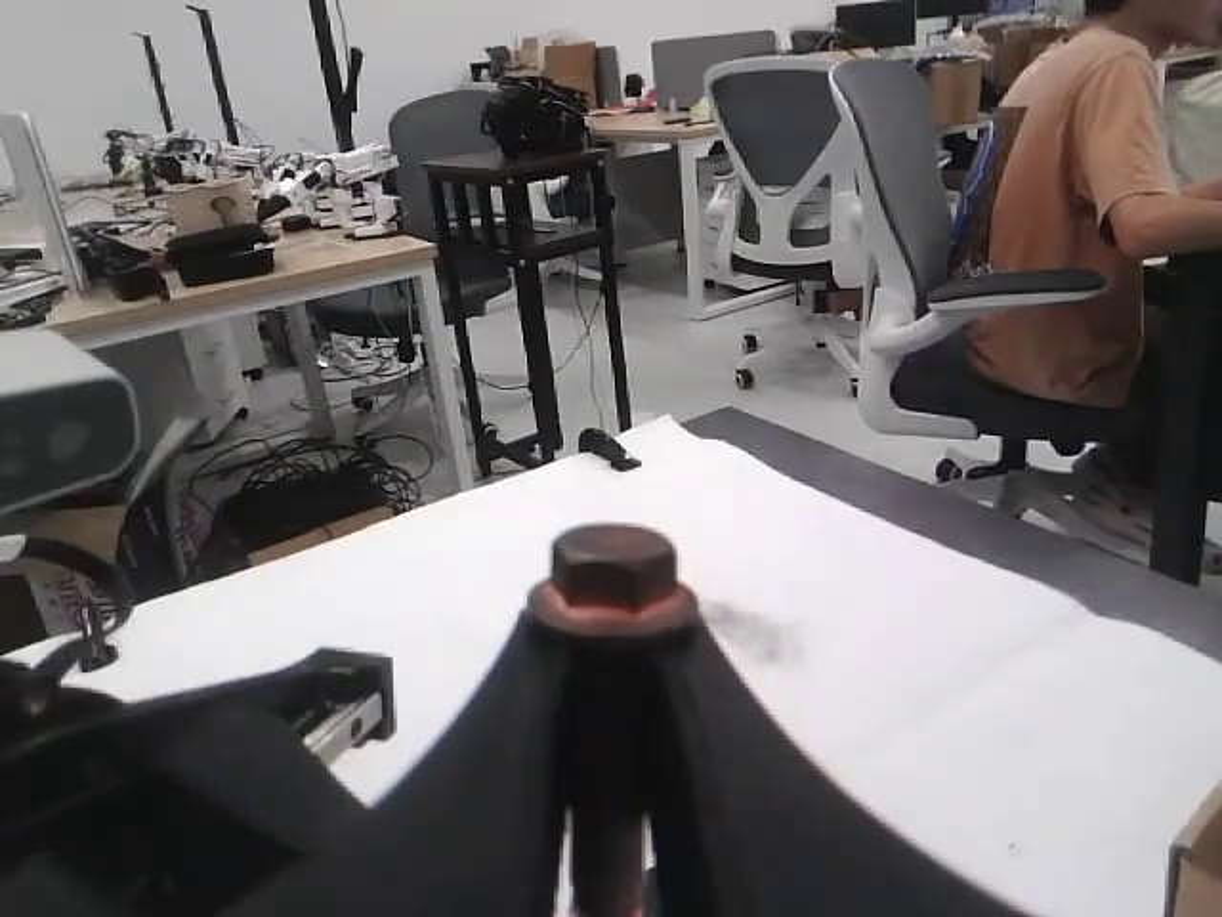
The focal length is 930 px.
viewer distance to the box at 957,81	311.4 centimeters
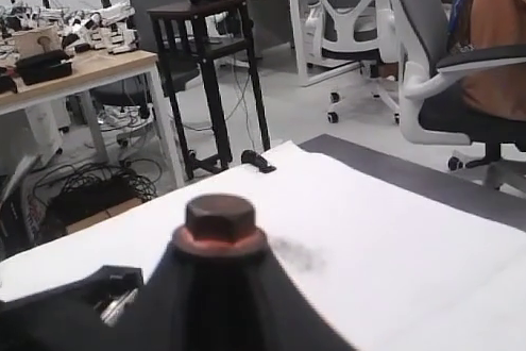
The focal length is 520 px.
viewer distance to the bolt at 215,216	10.8 centimeters
